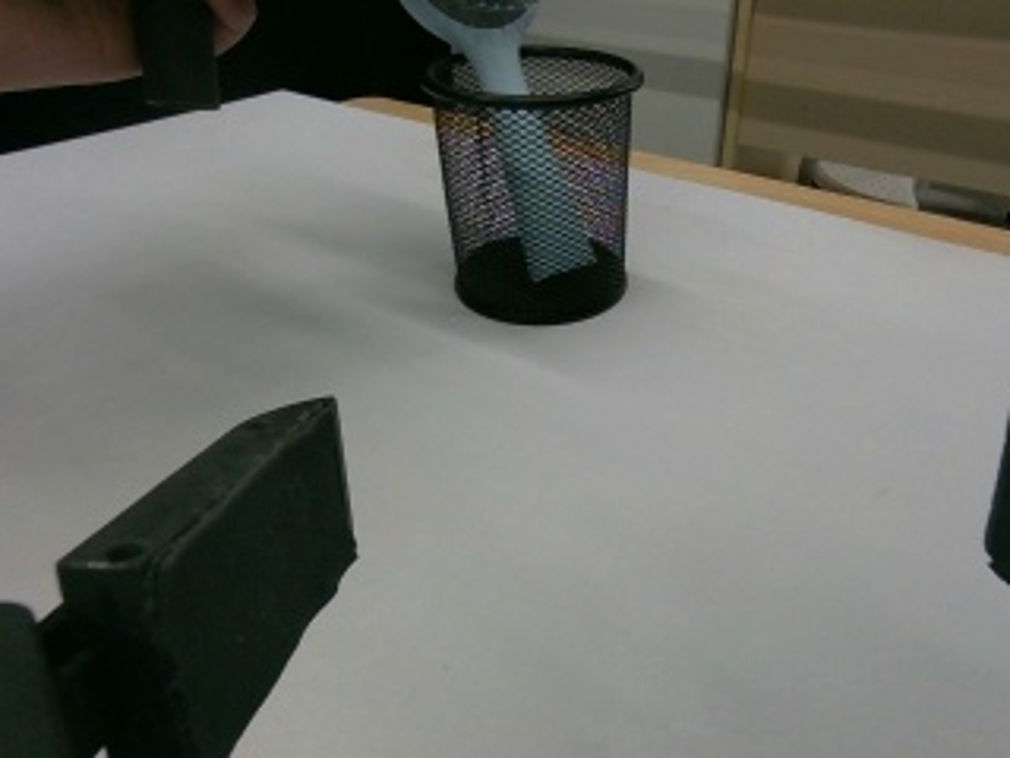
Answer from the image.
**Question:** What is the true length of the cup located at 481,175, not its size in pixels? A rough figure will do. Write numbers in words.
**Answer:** twelve centimetres

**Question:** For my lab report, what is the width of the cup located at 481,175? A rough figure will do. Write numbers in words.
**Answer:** eight centimetres

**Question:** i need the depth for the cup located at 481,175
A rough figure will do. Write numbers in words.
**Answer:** twenty-seven centimetres

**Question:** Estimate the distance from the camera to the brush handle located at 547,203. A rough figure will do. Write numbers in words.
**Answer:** twenty-seven centimetres

